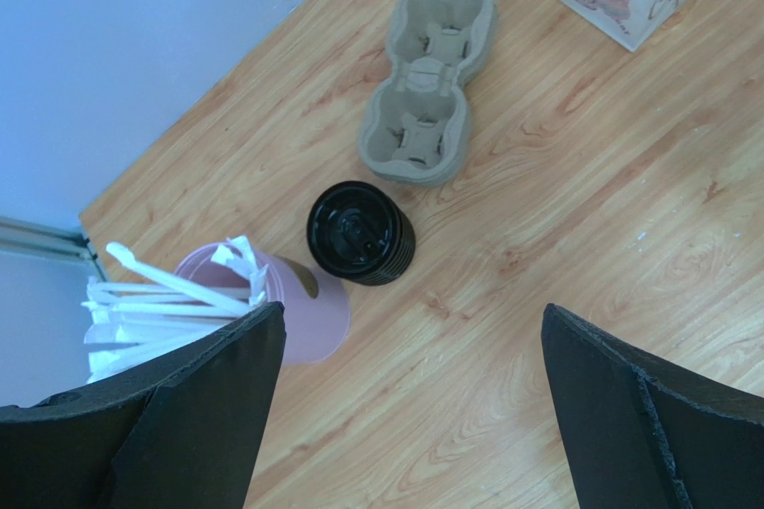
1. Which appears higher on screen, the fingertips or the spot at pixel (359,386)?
The fingertips are higher in the shot.
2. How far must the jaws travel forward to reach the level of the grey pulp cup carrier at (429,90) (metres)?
The grey pulp cup carrier at (429,90) is 0.335 metres ahead.
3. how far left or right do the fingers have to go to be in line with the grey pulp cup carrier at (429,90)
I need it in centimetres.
It comes to 1.2 centimetres right.
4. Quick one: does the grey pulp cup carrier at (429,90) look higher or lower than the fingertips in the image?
In the image, the grey pulp cup carrier at (429,90) appears higher than the fingertips.
